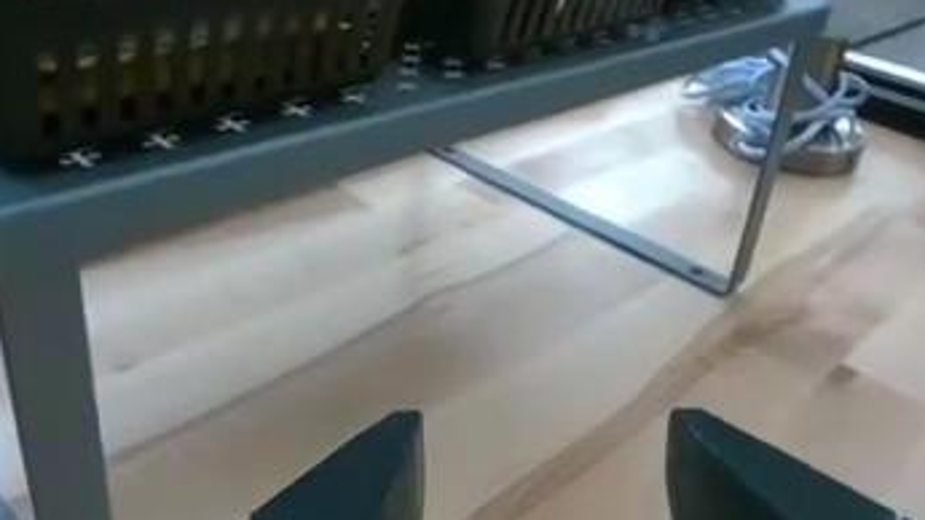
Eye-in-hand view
Along the tool axis, the stand at pixel (38,379) sits beyond the tool tip by 4.5 cm.
Compared with the fingertips, the stand at pixel (38,379) sits off to the side by 8.9 cm left.
